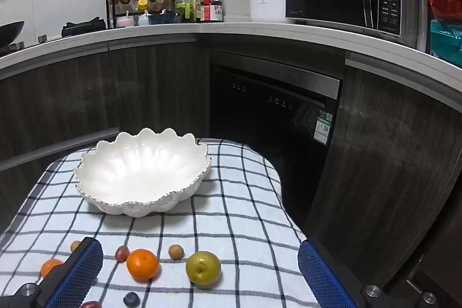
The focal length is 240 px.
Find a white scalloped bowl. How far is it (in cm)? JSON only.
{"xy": [143, 172], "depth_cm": 54.8}
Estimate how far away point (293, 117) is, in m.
0.639
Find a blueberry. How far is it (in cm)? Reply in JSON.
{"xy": [131, 299], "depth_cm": 27.4}
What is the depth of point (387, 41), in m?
0.296
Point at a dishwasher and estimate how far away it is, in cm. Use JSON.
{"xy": [274, 103], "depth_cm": 68.6}
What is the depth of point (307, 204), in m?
0.684
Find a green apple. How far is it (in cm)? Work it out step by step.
Pixel: (203, 269)
Edges: (185, 269), (221, 269)
Span in pixels = 221 - 185 = 36 px
True span ≈ 4.7 cm
Depth = focal length * true span / span in pixels = 240 * 4.7 / 36 = 31.3 cm
